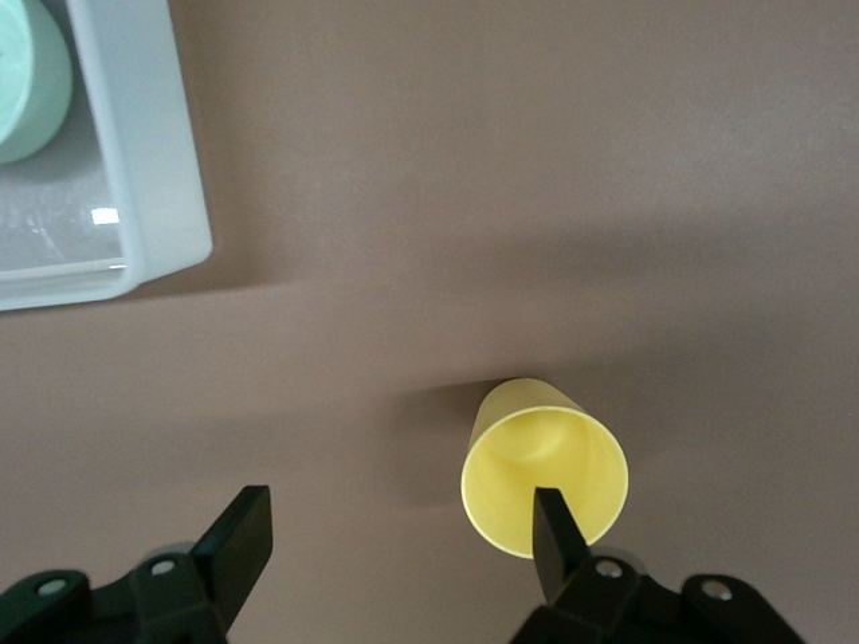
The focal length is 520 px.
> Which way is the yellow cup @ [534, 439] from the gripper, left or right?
Going by the photo, right.
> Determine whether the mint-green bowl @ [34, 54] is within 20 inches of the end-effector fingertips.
yes
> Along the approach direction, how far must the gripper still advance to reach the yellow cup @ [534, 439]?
About 15.2 centimeters along the axis.
